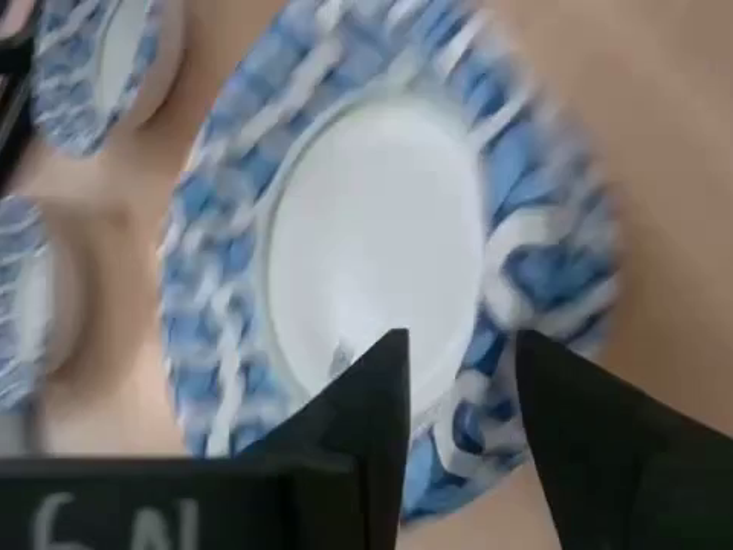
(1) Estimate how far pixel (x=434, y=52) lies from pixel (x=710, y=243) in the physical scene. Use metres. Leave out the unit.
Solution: 0.115
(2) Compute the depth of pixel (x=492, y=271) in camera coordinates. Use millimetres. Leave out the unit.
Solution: 130
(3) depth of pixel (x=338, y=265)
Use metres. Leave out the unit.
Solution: 0.209
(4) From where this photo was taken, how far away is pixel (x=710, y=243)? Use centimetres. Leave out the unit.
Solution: 15.6
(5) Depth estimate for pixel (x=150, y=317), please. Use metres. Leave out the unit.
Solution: 0.375
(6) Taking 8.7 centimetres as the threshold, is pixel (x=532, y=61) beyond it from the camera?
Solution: yes
